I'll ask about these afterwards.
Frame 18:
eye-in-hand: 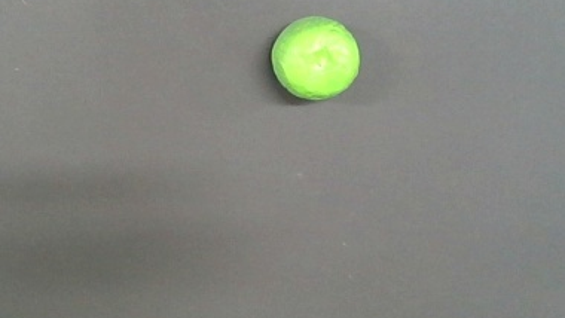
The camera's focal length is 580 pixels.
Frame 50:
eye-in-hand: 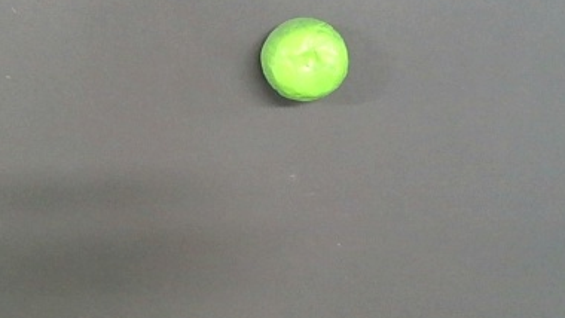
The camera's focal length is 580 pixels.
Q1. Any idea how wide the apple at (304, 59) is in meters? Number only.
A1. 0.075

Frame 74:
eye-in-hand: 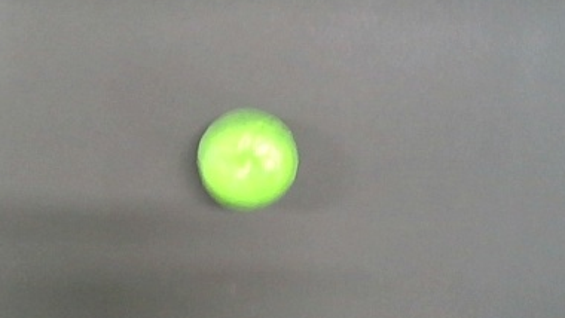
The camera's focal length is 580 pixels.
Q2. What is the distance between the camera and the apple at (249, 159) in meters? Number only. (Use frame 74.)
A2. 0.399

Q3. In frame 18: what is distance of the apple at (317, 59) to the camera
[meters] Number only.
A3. 0.475

